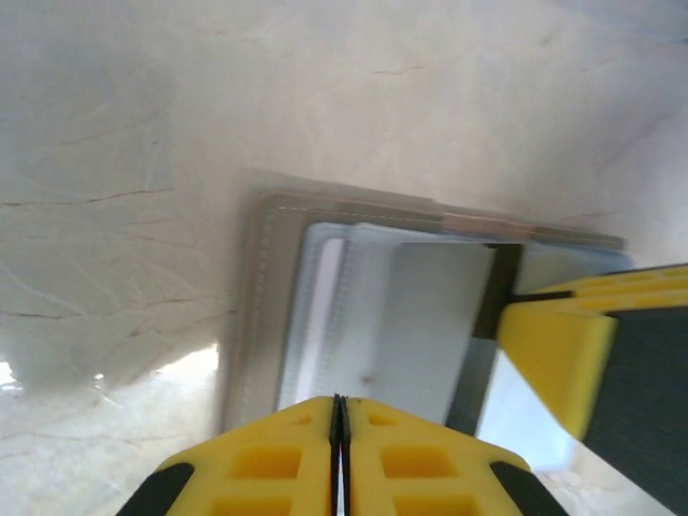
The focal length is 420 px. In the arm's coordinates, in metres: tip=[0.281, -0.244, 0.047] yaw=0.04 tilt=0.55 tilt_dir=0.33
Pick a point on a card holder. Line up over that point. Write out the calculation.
Card holder: at (366, 312)
Where the gripper would land: (289, 362)
Error right in the image ≈ 0.023 m
Error up in the image ≈ 0.010 m
Image right, in the arm's axes = (cos(yaw), sin(yaw)) = (cos(0.04), sin(0.04)) = (0.999, 0.040)
Image up, in the arm's axes = (-sin(yaw), cos(yaw)) = (-0.040, 0.999)
Move = error right × image right + error up × image up = 0.023 × (0.999, 0.040) + 0.010 × (-0.040, 0.999) = (0.023, 0.011) m
New position = tip + move = (0.281, -0.244) + (0.023, 0.011) = (0.304, -0.233) m
Distance to move = √(0.023² + 0.011²) = 0.025 m
Already lined up (within 0.02 m)? 0.025 ≥ 0.02, so no
